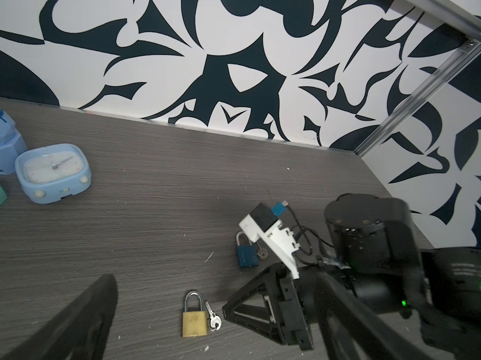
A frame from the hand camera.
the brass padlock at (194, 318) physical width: 3.3 cm.
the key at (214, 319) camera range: 29.8 cm.
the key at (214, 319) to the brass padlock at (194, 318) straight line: 3.3 cm.
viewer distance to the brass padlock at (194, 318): 28.5 cm.
